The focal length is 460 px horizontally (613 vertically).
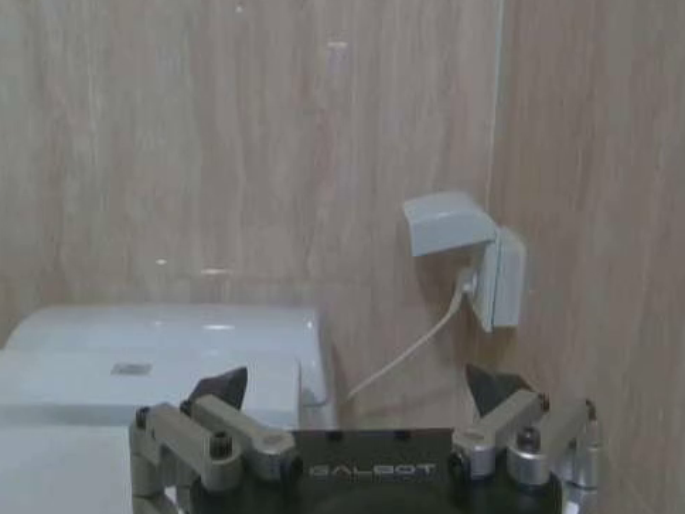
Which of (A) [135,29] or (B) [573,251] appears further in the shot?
(A) [135,29]

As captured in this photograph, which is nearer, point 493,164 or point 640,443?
point 640,443

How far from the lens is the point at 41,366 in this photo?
526 millimetres

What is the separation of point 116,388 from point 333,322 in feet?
1.20

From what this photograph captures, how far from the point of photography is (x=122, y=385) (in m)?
0.50

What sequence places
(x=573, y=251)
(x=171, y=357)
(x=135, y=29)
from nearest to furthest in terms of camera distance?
1. (x=573, y=251)
2. (x=171, y=357)
3. (x=135, y=29)

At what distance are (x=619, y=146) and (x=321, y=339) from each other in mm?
382

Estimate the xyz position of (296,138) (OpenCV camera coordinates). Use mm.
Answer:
(-72, -140, 720)

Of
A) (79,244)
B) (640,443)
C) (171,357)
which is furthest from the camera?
(79,244)

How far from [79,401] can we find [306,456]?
0.44 m

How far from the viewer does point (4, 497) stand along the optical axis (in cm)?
41.5

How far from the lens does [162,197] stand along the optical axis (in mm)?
733

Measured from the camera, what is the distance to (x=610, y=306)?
0.44 metres

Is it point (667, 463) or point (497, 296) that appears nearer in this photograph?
point (667, 463)

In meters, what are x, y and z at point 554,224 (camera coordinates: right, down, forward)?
(0.250, -0.029, 0.543)

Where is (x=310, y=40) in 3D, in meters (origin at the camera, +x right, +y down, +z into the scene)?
(-0.048, -0.246, 0.691)

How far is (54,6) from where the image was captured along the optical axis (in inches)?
26.57

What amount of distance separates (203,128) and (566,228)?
523 mm

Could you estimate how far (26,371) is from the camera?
0.52 metres

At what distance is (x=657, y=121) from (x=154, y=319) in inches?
23.69

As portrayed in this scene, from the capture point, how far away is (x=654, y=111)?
38.6 cm

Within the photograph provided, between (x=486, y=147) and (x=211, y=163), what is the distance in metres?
0.43

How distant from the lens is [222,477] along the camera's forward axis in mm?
131
